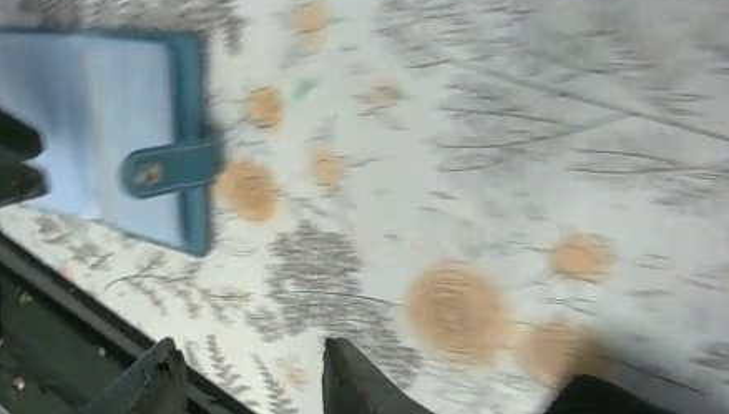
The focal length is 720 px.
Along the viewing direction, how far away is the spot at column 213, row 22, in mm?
approx. 307 millimetres

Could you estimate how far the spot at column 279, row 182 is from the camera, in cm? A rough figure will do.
approx. 31 centimetres

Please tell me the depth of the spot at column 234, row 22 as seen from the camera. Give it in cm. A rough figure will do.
approx. 30 centimetres

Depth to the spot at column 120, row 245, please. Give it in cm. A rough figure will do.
approx. 38 centimetres

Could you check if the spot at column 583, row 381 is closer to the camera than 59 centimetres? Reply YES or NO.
YES

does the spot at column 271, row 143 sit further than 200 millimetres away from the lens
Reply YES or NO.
YES

